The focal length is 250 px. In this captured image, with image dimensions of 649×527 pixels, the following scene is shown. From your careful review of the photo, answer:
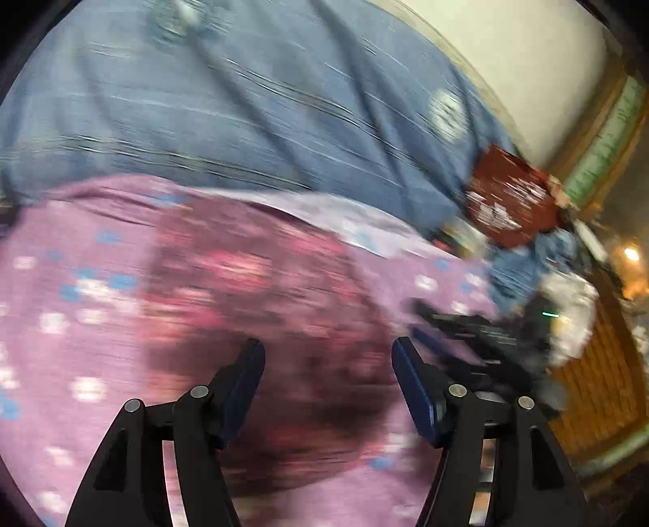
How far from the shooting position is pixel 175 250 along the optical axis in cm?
24.0

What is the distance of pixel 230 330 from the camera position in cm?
21.6

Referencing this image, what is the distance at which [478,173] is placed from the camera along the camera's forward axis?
582 mm

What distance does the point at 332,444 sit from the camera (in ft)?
0.600

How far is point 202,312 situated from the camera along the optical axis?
215 millimetres

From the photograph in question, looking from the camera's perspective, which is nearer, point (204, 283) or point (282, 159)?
point (204, 283)

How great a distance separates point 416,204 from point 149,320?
0.582 m

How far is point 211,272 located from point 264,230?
3.89 inches

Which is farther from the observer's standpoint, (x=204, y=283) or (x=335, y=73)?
(x=335, y=73)

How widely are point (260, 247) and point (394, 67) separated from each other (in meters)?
0.436

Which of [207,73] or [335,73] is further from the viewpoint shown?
[335,73]

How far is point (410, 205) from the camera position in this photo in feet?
1.844

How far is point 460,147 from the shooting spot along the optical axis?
557 mm

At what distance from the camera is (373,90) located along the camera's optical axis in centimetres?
36.7

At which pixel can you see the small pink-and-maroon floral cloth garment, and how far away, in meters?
[260, 308], 0.246 meters

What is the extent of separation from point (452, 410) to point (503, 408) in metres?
0.025

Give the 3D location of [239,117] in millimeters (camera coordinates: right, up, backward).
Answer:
(-134, 242, -315)

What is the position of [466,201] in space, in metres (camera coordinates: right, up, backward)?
(0.412, 0.214, -0.628)
